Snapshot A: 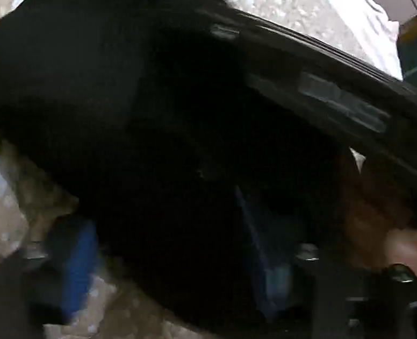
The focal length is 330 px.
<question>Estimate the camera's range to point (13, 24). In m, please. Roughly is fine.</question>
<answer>0.10</answer>
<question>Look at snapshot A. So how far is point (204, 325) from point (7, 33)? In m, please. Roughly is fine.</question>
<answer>0.15</answer>
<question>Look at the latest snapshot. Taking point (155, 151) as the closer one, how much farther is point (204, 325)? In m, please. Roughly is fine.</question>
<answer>0.02</answer>
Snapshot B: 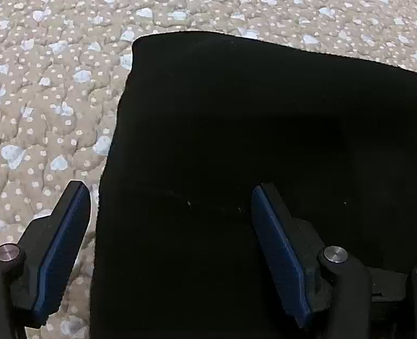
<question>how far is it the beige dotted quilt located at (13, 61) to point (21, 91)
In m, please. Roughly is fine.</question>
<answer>0.03</answer>
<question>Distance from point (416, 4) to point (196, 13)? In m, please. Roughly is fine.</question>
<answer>0.29</answer>
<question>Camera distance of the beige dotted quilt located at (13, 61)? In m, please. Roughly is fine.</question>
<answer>0.19</answer>
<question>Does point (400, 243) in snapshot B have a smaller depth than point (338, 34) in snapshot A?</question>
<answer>Yes</answer>
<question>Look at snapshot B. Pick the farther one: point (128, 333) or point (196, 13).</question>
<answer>point (196, 13)</answer>
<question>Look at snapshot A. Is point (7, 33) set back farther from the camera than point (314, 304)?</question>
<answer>Yes</answer>
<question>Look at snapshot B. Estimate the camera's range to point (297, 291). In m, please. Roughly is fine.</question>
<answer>0.08</answer>
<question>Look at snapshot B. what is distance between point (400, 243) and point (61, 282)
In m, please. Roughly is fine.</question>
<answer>0.13</answer>
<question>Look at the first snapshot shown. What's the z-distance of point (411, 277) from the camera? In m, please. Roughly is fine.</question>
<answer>0.08</answer>
